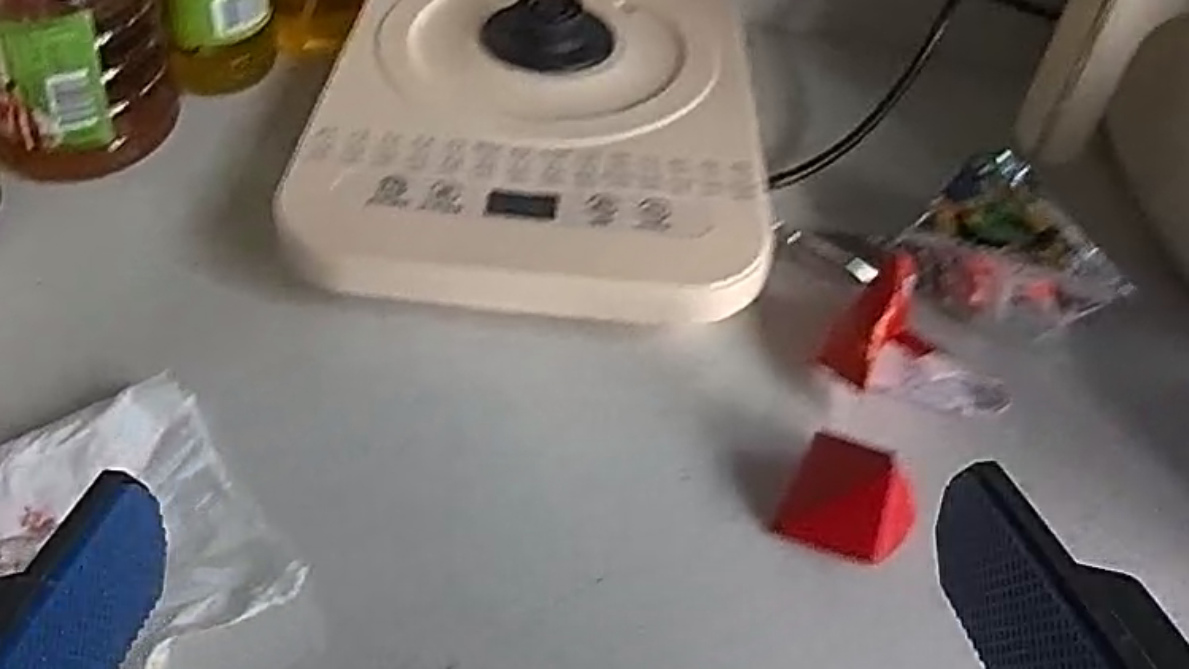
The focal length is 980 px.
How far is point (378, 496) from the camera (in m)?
0.27
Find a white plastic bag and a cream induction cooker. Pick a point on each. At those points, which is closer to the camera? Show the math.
White plastic bag: pixel (232, 566), depth ≈ 24.1 cm
Cream induction cooker: pixel (524, 129), depth ≈ 36.5 cm
Comparison: 24.1 < 36.5
Closer to the camera: white plastic bag
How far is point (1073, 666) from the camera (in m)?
0.08
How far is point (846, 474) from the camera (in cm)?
25.9
